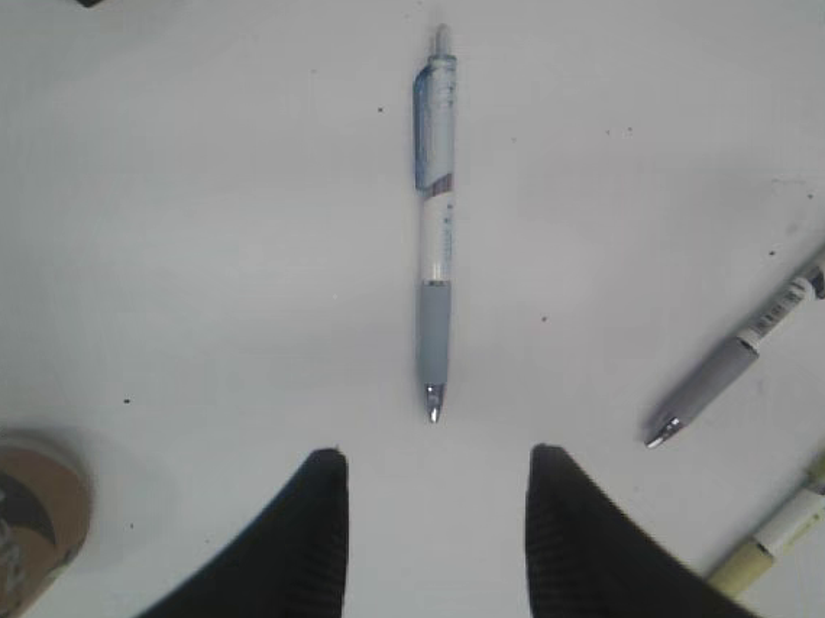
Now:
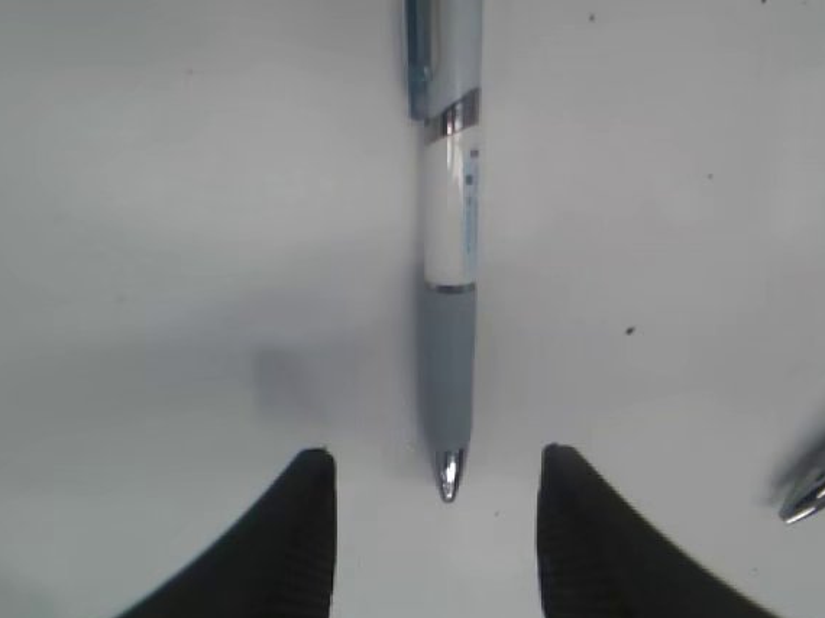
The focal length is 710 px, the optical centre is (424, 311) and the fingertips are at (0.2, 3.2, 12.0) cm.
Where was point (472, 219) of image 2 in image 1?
[448, 243]
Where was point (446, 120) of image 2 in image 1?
[435, 188]
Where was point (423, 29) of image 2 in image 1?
[423, 140]
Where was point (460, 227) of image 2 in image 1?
[441, 247]
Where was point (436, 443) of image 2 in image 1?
[425, 380]
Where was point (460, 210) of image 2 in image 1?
[442, 237]
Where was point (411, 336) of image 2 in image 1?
[413, 317]
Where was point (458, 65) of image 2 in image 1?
[442, 158]
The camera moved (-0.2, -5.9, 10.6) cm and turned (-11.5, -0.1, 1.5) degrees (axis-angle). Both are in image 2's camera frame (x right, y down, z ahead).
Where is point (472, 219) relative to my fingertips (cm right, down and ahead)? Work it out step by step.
Match in image 1: (448, 243)
Lens distortion: small
Corrected for the turn = (448, 243) rotated by (11.5, 0.1, -1.5) degrees = (446, 94)
Parallax in y = 94 − 219 = -125 px
Pixels from centre = 94 − 311 = -217 px
Depth = (focal length × move down − pixels from centre × move ahead) / parallax = (710 × (-5.9) − (-217) × 10.6) / (-125) = (-4189 − (-2300.2)) / (-125) = -1888.8 / (-125) = 15.1 cm
Right of the camera = (x − centre x) × depth / focal length = (472 − 424) × 15.1 / 710 = 1.0 cm
Down from the camera = (y − centre y) × depth / focal length = (219 − 311) × 15.1 / 710 = -2.0 cm
From the fingertips = (right, down, depth) − fingertips = (1.0, -2.0, 15.1) − (0.2, 3.2, 12.0) = (0.8, -5.2, 3.1) cm
Is that point where the fingertips would close? no
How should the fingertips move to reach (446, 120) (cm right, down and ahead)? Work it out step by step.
Match in image 1: (435, 188)
Lens distortion: small
Corrected for the turn = (435, 188) rotated by (11.5, 0.1, -1.5) degrees = (432, 34)
Parallax in y = 34 − 120 = -86 px
Pixels from centre = 34 − 311 = -277 px
Depth = (focal length × move down − pixels from centre × move ahead) / parallax = (710 × (-5.9) − (-277) × 10.6) / (-86) = (-4189 − (-2936.2)) / (-86) = -1252.8 / (-86) = 14.6 cm
Right of the camera = (x − centre x) × depth / focal length = (446 − 424) × 14.6 / 710 = 0.5 cm
Down from the camera = (y − centre y) × depth / focal length = (120 − 311) × 14.6 / 710 = -3.9 cm
From the fingertips = (right, down, depth) − fingertips = (0.5, -3.9, 14.6) − (0.2, 3.2, 12.0) = (0.3, -7.1, 2.6) cm
Is that point where the fingertips would close? no
